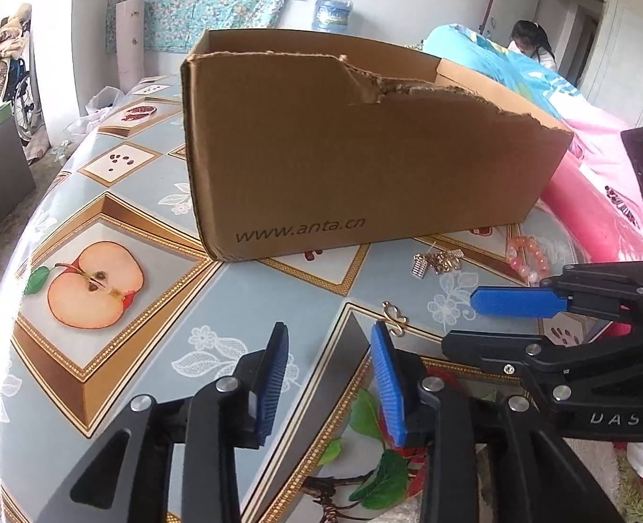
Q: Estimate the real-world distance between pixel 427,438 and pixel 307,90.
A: 12.5 cm
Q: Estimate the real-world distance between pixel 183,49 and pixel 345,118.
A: 216.4 cm
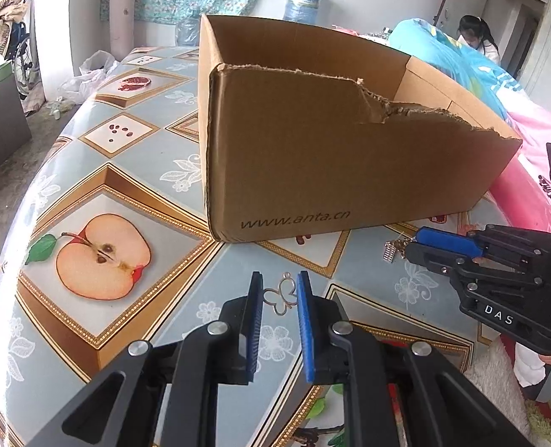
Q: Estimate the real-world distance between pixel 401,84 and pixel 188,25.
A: 179.9 cm
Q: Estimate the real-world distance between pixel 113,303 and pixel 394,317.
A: 18.0 cm
